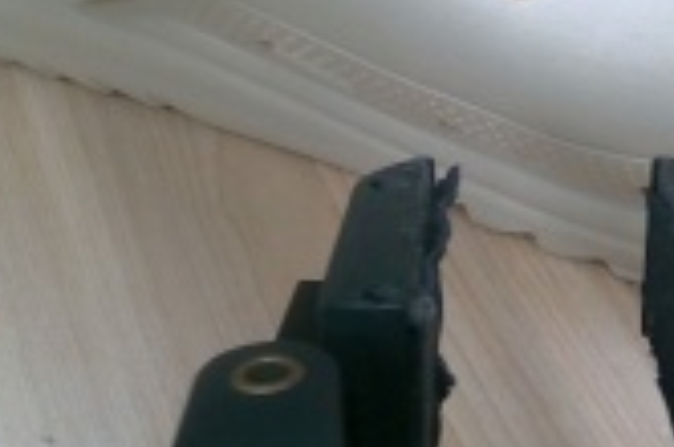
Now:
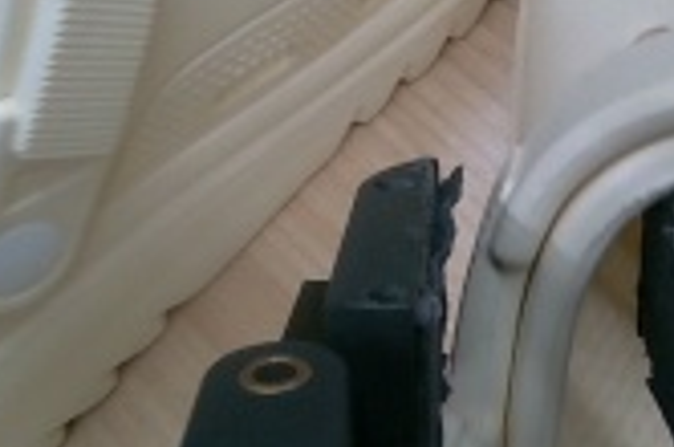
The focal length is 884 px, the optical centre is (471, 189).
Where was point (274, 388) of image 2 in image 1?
on the gripper
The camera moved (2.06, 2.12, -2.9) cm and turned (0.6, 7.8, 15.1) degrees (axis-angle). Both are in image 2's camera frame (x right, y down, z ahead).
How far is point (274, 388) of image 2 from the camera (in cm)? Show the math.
Same point in image 1: it moves with the camera, so can't triangulate
Depth: about 7.0 cm
